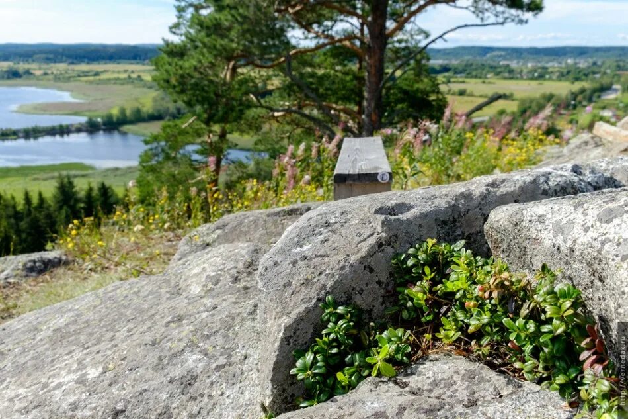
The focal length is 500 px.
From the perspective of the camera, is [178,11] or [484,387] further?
[178,11]

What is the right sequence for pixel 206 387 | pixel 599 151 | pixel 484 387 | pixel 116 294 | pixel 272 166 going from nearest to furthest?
1. pixel 484 387
2. pixel 206 387
3. pixel 116 294
4. pixel 599 151
5. pixel 272 166

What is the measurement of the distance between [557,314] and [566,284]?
15 cm

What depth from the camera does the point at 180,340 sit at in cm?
292

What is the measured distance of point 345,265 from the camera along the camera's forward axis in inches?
103

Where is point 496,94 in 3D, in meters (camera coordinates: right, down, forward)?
(6.16, -3.87, 16.89)

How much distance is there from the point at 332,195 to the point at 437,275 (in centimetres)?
432

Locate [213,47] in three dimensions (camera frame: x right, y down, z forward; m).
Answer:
(-3.13, -5.01, 15.52)

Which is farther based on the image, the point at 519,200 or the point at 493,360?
the point at 519,200

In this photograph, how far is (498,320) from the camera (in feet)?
7.39

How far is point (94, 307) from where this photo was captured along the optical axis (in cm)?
378

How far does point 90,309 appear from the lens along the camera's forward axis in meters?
3.77

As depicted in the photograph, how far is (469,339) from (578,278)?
0.60 metres

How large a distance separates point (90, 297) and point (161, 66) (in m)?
15.4

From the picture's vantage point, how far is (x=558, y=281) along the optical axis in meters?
2.20

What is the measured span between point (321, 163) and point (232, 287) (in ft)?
14.8

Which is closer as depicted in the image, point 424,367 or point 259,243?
point 424,367

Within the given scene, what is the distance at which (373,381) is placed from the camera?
2.26 metres

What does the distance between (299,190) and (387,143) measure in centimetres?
704

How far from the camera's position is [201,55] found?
52.6 ft

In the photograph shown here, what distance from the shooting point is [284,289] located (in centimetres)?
258

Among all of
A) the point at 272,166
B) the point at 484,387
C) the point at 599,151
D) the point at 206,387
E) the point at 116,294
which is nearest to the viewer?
the point at 484,387

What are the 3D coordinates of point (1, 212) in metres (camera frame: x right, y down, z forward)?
(-24.93, 0.21, 39.84)
